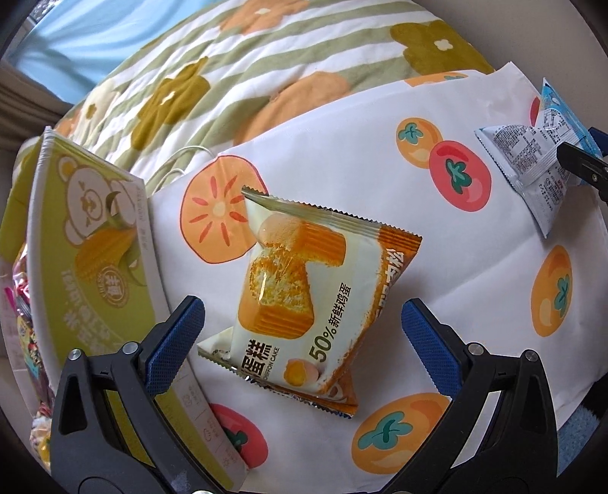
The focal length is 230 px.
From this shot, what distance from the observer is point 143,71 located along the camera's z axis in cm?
52.0

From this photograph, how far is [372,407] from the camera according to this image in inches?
5.22

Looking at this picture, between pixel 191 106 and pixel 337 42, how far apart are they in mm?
379

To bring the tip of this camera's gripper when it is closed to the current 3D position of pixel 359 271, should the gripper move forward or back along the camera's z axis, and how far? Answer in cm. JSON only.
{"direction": "back", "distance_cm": 2.3}

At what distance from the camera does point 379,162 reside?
0.563ft

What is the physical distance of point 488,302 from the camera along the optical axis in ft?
0.449

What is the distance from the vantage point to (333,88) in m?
0.398

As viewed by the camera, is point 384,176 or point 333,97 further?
point 333,97

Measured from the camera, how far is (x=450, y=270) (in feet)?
0.487

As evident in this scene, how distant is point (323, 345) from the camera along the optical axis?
9.8 cm

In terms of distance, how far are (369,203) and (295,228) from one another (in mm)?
80

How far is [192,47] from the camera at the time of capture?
50.6cm

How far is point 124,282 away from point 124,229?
1.67 inches

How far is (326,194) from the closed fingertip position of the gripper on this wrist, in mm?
79

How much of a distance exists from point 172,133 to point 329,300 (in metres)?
0.513

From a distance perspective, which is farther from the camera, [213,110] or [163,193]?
[213,110]

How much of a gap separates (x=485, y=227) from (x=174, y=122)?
0.584 m

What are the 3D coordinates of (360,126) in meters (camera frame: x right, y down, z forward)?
(0.048, -0.089, 0.177)

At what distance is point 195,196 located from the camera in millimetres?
183

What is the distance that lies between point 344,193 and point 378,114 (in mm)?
79

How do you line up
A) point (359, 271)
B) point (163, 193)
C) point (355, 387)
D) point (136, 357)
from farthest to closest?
1. point (163, 193)
2. point (355, 387)
3. point (359, 271)
4. point (136, 357)

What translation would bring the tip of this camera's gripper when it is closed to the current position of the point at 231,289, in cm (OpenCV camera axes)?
(-5.4, 0.7, 3.5)

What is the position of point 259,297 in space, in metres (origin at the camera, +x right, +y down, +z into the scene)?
(-0.020, 0.029, 0.101)

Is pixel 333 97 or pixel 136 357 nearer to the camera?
pixel 136 357

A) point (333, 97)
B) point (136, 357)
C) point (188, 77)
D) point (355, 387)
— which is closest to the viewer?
point (136, 357)

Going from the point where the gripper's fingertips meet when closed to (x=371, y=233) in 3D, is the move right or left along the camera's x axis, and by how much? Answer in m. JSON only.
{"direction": "right", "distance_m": 0.036}

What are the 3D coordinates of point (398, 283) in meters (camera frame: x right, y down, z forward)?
(0.066, 0.035, 0.152)
